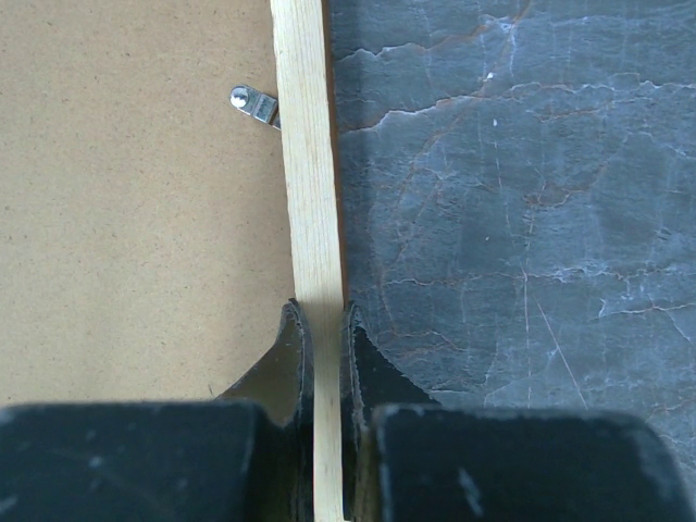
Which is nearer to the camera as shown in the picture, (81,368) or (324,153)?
(324,153)

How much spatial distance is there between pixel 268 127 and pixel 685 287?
14.7 centimetres

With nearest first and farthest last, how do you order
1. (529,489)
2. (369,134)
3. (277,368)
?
(529,489) < (277,368) < (369,134)

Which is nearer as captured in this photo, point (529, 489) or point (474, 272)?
point (529, 489)

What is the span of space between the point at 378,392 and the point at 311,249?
63mm

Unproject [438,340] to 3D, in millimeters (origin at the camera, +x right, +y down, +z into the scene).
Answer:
(31, 28, 164)

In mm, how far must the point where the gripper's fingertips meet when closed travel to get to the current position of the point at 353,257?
23

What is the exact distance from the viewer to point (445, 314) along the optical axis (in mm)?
162

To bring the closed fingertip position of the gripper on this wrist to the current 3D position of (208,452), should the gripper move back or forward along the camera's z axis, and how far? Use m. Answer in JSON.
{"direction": "back", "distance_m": 0.118}

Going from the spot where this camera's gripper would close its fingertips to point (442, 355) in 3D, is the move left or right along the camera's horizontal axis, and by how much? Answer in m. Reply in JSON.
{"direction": "right", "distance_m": 0.038}

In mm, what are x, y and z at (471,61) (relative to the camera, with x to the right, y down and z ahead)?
(39, -63, 150)

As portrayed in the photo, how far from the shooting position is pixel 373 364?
9.4cm

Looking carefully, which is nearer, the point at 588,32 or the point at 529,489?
the point at 529,489

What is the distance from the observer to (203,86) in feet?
0.500

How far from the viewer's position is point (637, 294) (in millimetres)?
157

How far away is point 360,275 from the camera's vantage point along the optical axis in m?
0.162

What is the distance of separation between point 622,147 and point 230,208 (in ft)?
0.422

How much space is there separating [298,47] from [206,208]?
0.197ft

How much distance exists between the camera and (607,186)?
0.502 ft

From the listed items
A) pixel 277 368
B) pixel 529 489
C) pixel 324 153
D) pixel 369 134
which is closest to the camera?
pixel 529 489

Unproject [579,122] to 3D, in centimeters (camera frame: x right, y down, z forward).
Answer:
(7.3, -4.4, 15.1)

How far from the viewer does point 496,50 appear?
0.149 metres

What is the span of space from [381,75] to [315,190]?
0.048 metres

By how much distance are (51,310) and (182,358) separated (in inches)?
2.05

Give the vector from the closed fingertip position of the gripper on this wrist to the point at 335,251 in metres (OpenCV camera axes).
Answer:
(0.002, -0.020, -0.014)

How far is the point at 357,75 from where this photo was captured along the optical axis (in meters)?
0.153

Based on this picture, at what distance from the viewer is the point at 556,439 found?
3.2 centimetres
